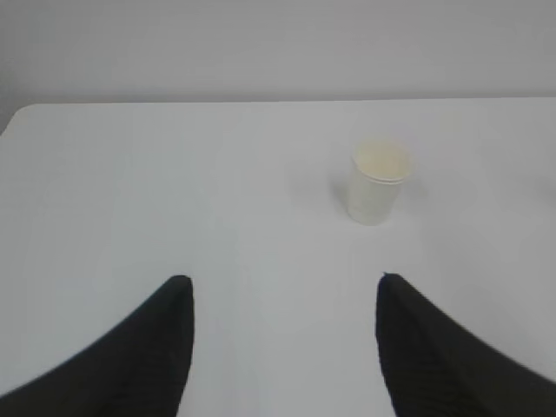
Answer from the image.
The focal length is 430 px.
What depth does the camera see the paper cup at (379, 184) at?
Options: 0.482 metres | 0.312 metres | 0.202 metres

0.482 metres

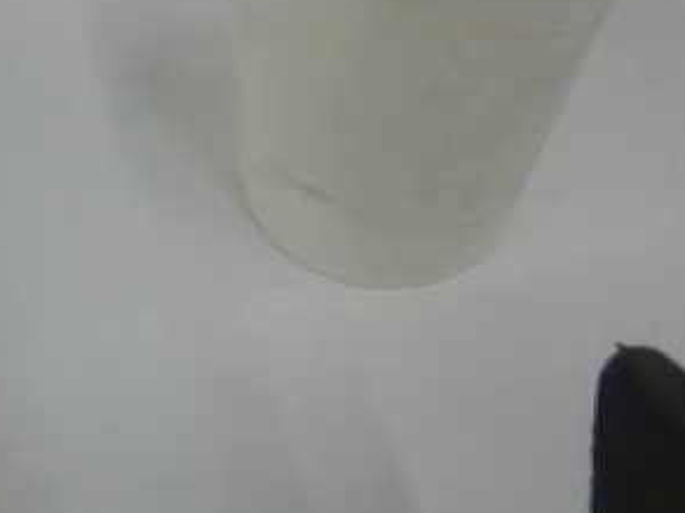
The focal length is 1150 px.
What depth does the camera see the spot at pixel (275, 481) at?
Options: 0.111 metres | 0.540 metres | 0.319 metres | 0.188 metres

0.188 metres

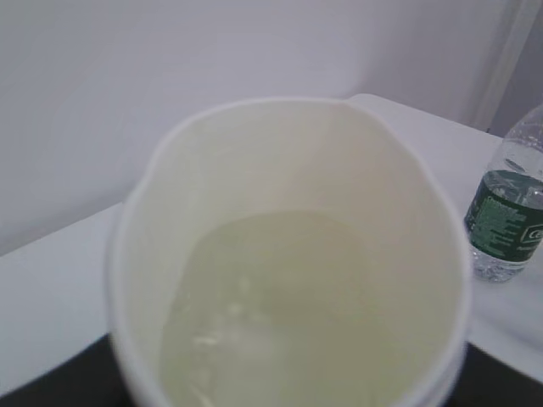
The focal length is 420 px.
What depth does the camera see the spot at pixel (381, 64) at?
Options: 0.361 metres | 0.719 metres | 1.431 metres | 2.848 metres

0.719 metres

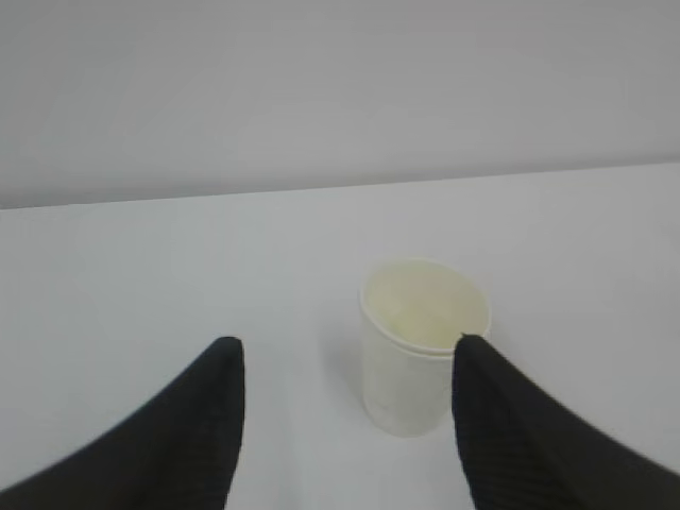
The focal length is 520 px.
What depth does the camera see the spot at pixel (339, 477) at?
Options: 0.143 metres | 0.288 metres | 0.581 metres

0.288 metres

